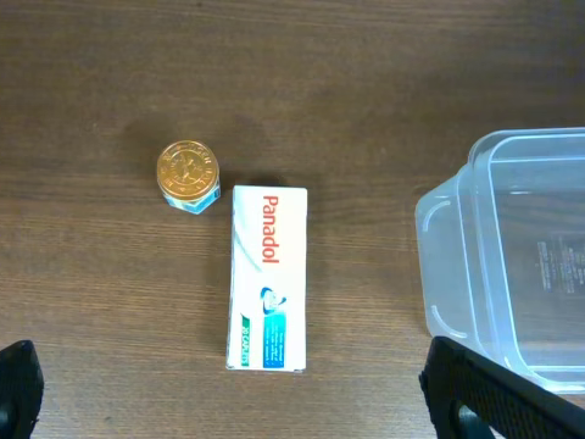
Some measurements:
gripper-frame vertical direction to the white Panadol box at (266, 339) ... down
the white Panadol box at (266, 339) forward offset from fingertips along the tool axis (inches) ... 4.8
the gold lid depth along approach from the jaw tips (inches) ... 6.7
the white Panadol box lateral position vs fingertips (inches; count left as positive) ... -0.8
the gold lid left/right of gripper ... left
